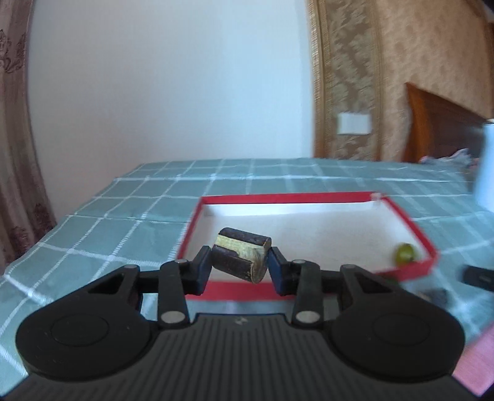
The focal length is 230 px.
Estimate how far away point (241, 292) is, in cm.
20.5
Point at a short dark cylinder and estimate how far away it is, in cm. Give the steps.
Pixel: (241, 258)
Edge pixels: (234, 276), (245, 231)
Size in the image = √((245 - 234)² + (276 - 231)²) = 46 px
True size ≈ 2.9 cm
Distance from the camera = focal length · true size / size in the image = 230 · 2.9 / 46 = 14.5 cm
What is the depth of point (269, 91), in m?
0.850
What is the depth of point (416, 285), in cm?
19.9
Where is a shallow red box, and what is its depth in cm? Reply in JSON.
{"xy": [411, 223], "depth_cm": 26.9}
